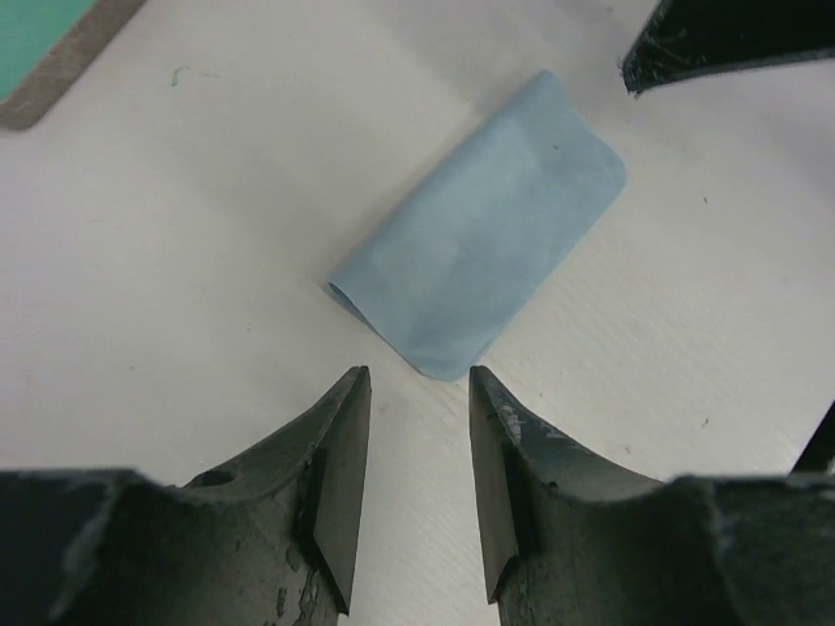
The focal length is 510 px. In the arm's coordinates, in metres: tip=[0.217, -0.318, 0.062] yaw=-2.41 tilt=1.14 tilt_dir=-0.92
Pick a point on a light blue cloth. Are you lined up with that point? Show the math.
Light blue cloth: pixel (483, 231)
Spot straight below the gripper: (396, 394)
Offset right in the image ≈ 0.035 m
Offset up in the image ≈ 0.069 m
Image right, in the arm's axes = (cos(yaw), sin(yaw)) = (cos(-2.41), sin(-2.41)) = (-0.744, -0.668)
Image up, in the arm's axes = (-sin(yaw), cos(yaw)) = (0.668, -0.744)
Move = offset right × image right + offset up × image up = 0.035 × (-0.744, -0.668) + 0.069 × (0.668, -0.744) = (0.020, -0.075) m
Goal = tip + move = (0.217, -0.318) + (0.020, -0.075) = (0.237, -0.393) m
Distance to move = √(0.020² + (-0.075)²) = 0.078 m
Lined up (within 0.02 m)? 0.078 ≥ 0.02, so no
